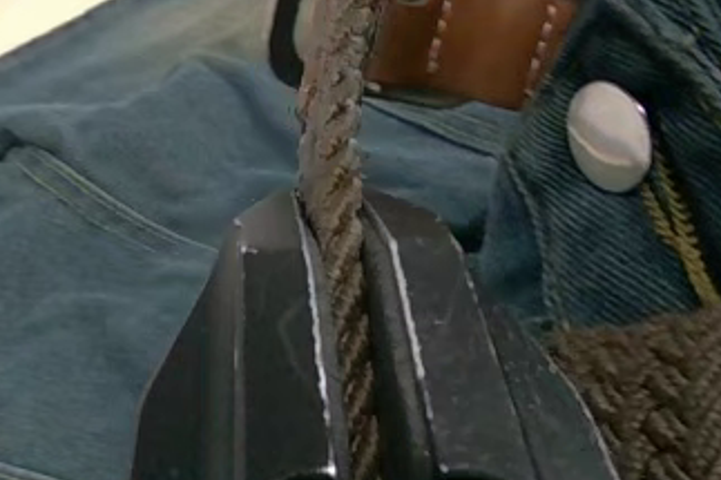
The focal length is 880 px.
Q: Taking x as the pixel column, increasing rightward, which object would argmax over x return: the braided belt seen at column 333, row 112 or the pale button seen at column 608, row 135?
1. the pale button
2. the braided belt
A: 1. the pale button
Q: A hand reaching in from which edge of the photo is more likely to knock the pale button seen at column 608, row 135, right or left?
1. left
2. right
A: 2. right
